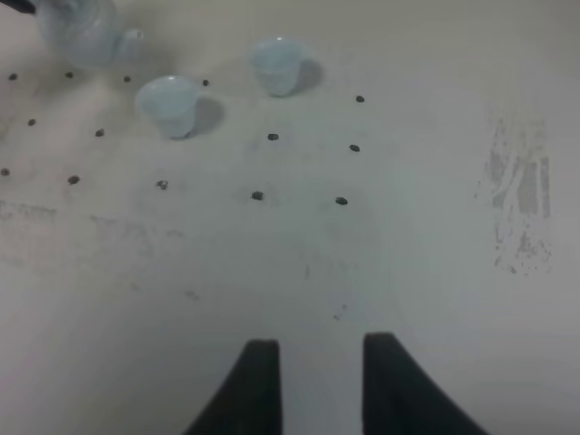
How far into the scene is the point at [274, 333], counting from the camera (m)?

Approximately 0.420 m.

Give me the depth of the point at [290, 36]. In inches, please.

It's about 26.0 in away.

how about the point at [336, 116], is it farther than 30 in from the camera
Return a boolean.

False

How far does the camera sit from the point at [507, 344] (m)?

Depth: 0.398 m.

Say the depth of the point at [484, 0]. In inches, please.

Maybe 26.4 in.

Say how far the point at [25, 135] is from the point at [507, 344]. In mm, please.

About 474 mm.

